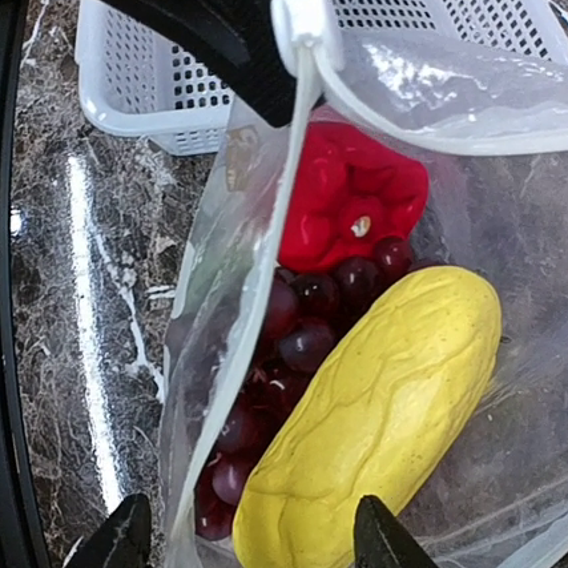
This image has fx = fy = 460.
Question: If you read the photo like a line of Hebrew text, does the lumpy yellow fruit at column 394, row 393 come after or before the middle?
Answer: before

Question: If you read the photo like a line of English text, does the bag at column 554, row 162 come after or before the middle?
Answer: after

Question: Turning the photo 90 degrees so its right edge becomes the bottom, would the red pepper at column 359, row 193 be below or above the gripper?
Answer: below

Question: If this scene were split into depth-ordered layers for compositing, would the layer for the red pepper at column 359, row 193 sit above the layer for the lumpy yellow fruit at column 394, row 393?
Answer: no

